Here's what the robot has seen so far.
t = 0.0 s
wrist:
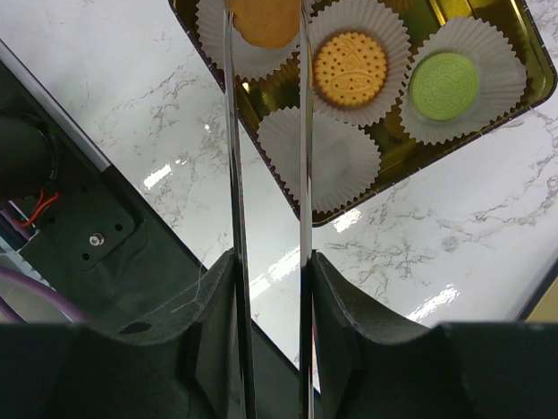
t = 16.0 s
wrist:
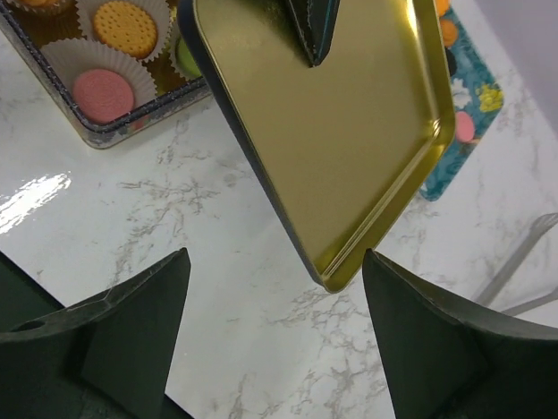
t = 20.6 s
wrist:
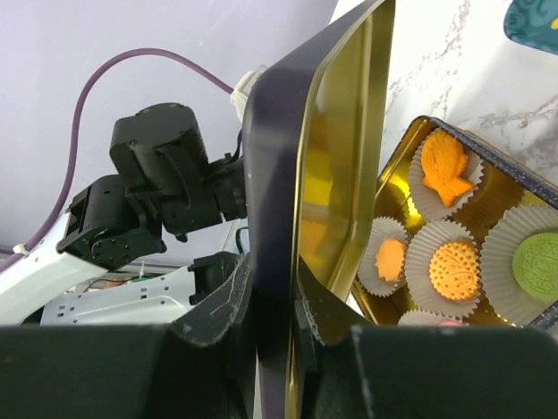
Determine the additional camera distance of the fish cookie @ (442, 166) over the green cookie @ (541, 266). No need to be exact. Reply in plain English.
Depth difference is 66 millimetres.

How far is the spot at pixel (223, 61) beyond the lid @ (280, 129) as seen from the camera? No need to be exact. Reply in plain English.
Around 524 millimetres, I think.

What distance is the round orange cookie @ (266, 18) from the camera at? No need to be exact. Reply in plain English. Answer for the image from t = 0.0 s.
The camera is 177 millimetres from the round orange cookie @ (266, 18).

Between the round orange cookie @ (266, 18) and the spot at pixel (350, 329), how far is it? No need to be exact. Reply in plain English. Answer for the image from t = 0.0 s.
Roughly 162 millimetres.

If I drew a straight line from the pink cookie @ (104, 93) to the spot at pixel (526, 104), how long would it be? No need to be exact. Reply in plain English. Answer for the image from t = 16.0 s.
roughly 654 millimetres

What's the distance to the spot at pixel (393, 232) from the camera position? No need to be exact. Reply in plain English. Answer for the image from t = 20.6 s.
Somewhere near 340 millimetres.

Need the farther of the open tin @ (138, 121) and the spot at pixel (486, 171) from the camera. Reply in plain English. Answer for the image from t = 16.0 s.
The spot at pixel (486, 171).

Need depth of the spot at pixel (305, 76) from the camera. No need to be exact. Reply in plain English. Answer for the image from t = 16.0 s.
The spot at pixel (305, 76) sits about 174 millimetres away.

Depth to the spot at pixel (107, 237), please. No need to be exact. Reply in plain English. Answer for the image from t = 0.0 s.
It's 282 millimetres away.

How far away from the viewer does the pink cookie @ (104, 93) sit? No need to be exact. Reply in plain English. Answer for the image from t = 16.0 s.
276 millimetres, roughly.

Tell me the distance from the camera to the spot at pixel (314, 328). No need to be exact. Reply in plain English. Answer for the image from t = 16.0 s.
Roughly 350 millimetres.

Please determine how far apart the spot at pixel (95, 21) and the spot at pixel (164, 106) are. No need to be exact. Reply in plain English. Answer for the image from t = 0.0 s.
Around 77 millimetres, point to point.

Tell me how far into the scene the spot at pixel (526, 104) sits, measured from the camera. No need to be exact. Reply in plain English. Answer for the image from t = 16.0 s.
595 millimetres from the camera.

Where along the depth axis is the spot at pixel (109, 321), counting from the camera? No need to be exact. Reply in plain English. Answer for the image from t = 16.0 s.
That's 81 millimetres.

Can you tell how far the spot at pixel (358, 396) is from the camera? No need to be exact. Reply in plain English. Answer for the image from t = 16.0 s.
It's roughly 362 millimetres from the lens.

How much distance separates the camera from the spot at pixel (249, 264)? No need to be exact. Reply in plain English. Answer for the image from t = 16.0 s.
329 millimetres.

